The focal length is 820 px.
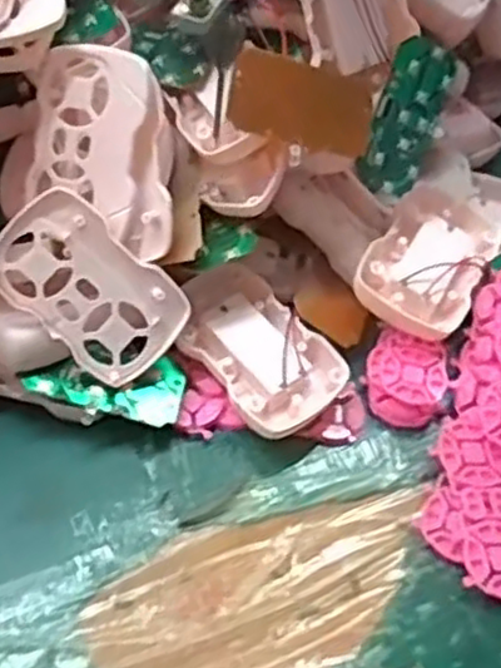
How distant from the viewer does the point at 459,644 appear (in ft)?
1.105

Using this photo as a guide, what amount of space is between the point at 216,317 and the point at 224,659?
0.490ft

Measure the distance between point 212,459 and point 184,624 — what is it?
0.073 m

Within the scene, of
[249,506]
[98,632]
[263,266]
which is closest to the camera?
[98,632]

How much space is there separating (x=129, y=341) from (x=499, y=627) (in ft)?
0.622

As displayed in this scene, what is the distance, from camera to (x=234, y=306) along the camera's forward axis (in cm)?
40.2

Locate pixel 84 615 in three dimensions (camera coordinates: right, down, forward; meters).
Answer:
(-0.066, 0.110, 0.330)

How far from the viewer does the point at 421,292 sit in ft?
1.317

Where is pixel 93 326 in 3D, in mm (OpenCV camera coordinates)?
(-71, -4, 367)

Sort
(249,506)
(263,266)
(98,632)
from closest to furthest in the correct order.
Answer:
(98,632)
(249,506)
(263,266)

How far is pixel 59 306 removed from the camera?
35.7cm

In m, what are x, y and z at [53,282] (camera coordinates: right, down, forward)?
(-0.087, -0.023, 0.356)

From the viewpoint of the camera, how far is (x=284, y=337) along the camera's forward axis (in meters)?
0.393

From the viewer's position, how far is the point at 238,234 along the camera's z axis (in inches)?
15.13

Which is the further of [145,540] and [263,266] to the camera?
[263,266]

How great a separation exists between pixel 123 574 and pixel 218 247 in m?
0.149

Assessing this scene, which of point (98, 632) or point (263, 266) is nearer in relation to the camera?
point (98, 632)

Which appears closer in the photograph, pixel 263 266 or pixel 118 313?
pixel 118 313

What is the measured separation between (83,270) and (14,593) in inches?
5.33

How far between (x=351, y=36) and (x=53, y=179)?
0.505 ft

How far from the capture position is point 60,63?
1.161 ft

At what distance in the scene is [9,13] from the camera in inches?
13.29

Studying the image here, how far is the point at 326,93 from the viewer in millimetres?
374
